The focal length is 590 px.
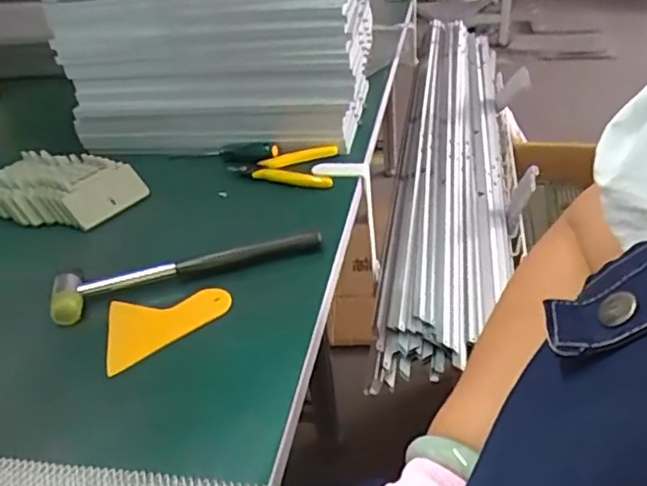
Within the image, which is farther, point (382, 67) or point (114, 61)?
point (382, 67)

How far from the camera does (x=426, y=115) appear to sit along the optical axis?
1.028 metres

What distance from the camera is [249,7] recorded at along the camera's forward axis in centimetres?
61.0

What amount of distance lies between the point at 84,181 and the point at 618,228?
530 millimetres

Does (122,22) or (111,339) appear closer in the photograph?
(111,339)

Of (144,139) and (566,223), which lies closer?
(566,223)

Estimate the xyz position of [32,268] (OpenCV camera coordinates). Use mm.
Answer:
(-304, 27, 617)

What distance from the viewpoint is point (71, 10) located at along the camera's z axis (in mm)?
715

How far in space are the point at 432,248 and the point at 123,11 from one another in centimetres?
46.6

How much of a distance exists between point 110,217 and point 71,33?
23.8 cm

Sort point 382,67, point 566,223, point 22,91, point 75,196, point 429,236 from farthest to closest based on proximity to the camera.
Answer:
point 22,91, point 382,67, point 429,236, point 75,196, point 566,223

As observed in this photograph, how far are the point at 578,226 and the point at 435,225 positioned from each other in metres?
0.405

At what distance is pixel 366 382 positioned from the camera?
640 millimetres

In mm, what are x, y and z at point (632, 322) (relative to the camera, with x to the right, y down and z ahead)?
(104, 27, 198)

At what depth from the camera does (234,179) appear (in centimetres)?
66.9

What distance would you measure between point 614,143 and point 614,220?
0.042m

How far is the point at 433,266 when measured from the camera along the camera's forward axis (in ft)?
2.355

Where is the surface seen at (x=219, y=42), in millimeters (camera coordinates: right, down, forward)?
(-110, -214, 630)

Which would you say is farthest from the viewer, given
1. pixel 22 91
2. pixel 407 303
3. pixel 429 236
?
pixel 22 91

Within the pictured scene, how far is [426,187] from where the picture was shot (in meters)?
0.856

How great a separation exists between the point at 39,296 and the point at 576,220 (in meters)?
0.521

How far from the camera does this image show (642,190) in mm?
261

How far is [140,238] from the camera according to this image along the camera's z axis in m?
0.645
